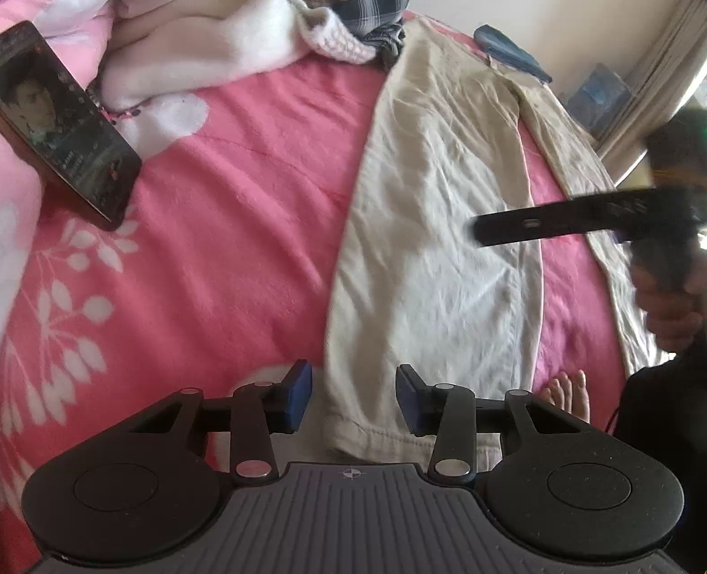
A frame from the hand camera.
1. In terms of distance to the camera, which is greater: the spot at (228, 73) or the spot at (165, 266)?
I'd go with the spot at (228, 73).
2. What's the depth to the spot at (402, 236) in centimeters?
Roughly 23.1 centimetres from the viewpoint.
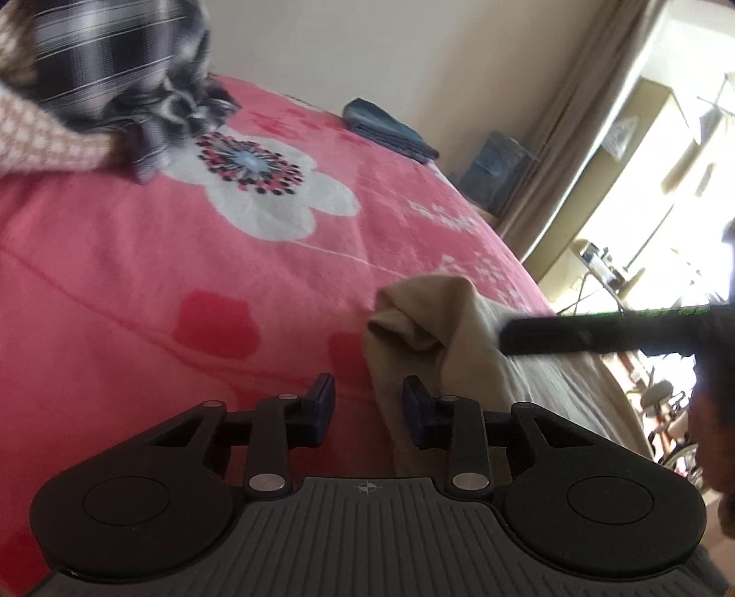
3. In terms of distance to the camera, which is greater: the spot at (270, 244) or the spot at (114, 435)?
I'd go with the spot at (270, 244).
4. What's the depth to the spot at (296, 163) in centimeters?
Roughly 39.0 centimetres from the viewpoint.
